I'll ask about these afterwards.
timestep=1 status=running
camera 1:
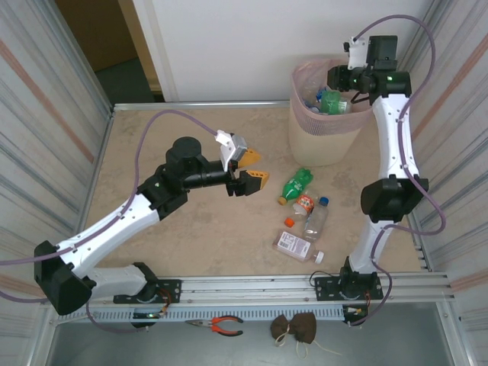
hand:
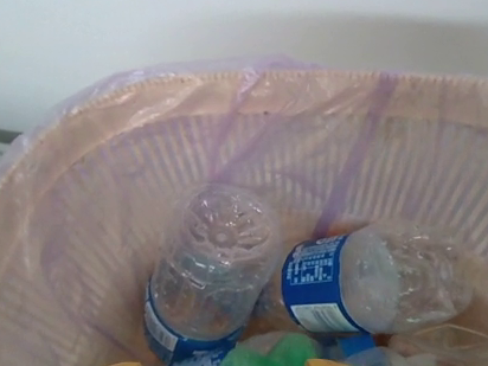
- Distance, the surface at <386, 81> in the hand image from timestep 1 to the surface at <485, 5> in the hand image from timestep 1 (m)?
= 0.218
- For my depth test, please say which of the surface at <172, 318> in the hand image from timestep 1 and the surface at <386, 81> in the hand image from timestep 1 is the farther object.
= surface at <172, 318> in the hand image from timestep 1
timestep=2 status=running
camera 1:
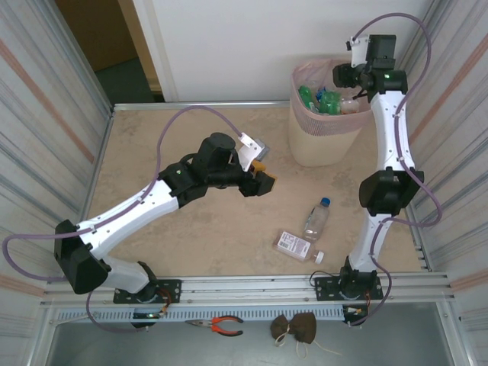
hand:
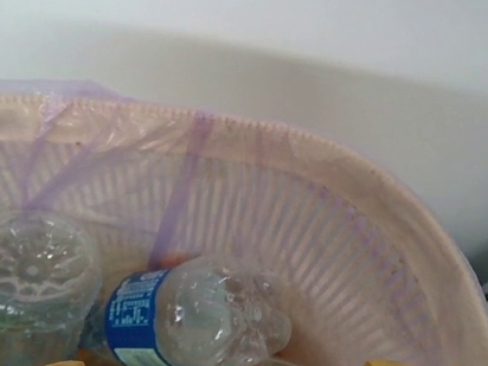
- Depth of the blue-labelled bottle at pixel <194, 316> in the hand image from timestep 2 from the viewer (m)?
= 0.211
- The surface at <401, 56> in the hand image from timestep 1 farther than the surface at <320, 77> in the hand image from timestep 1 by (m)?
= 0.216
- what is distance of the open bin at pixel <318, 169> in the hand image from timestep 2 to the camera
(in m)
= 0.186
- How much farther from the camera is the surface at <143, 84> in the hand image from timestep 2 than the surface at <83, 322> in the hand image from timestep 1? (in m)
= 0.193
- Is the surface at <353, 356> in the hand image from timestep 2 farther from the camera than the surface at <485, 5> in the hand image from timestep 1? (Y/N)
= N
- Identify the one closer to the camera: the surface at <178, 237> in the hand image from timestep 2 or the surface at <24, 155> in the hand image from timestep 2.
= surface at <24, 155> in the hand image from timestep 2
